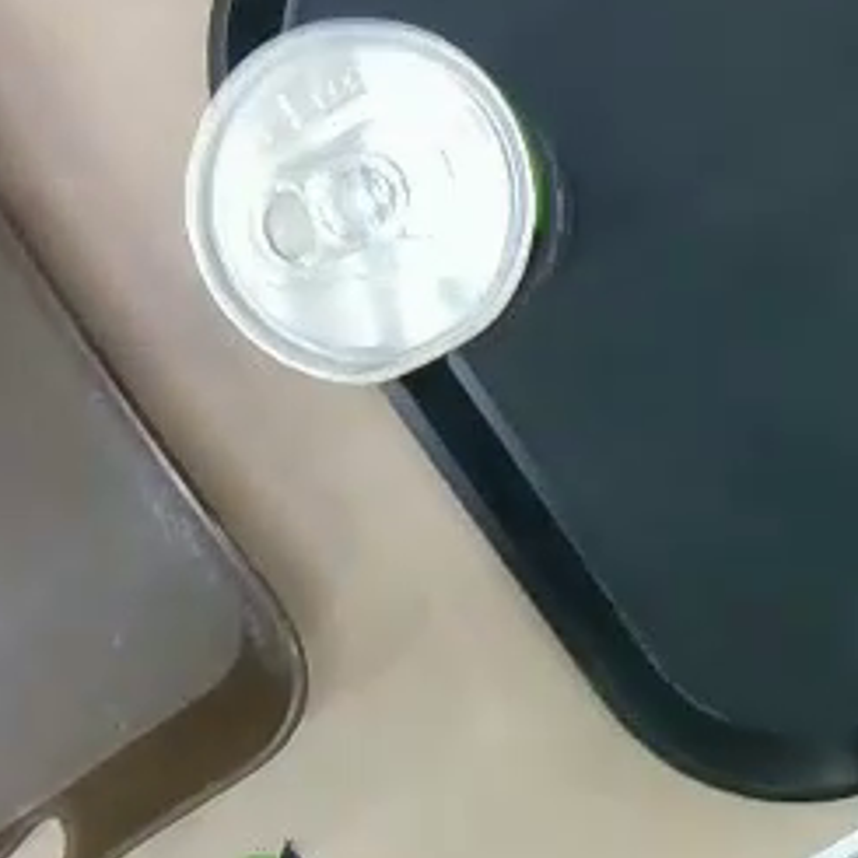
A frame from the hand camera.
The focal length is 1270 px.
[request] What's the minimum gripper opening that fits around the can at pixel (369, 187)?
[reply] 5.2 cm
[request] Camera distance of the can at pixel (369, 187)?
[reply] 17.8 cm
